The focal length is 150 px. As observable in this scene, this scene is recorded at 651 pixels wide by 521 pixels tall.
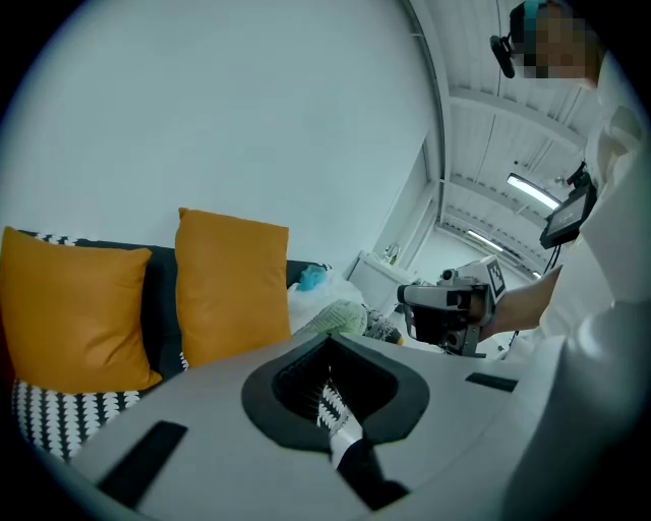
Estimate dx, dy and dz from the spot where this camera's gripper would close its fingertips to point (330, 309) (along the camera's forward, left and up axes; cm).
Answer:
(50.0, -0.6, -15.3)

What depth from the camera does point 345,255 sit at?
1198mm

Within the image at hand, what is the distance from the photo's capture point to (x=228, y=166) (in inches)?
16.18

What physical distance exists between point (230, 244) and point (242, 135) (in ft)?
1.203

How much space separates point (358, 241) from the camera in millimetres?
1247

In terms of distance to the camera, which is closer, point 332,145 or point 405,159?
point 332,145

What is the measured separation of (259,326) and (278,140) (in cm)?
66.1

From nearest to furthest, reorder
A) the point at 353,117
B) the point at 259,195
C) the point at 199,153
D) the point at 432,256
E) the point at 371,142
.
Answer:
the point at 199,153
the point at 259,195
the point at 353,117
the point at 371,142
the point at 432,256

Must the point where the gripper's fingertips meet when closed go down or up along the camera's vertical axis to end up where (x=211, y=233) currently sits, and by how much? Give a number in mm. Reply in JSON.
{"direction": "up", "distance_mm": 129}

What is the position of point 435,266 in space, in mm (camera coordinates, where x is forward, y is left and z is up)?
(4093, -3316, -200)

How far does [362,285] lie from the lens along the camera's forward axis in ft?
4.330

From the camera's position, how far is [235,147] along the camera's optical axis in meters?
0.393

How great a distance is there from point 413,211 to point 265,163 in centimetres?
288.8

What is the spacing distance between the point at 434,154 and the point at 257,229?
8.806 feet

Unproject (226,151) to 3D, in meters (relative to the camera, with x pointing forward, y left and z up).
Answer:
(0.381, 0.323, 0.350)

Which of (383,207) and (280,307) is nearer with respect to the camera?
(280,307)

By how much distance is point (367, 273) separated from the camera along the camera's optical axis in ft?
4.275

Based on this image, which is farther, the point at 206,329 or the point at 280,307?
the point at 280,307

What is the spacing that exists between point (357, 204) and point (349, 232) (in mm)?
209

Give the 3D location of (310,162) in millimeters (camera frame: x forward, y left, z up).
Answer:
(618, 71, 436)

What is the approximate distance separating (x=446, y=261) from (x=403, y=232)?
8.332 feet

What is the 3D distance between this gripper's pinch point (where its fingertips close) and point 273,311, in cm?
44.3

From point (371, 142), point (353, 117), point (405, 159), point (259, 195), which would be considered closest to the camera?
point (259, 195)

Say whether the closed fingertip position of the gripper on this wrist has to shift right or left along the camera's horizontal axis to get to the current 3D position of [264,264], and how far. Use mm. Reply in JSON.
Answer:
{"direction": "left", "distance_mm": 214}

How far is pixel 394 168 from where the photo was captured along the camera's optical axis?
1.104 m

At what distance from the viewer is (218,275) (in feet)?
1.244

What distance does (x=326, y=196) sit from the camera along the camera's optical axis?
77.9 cm
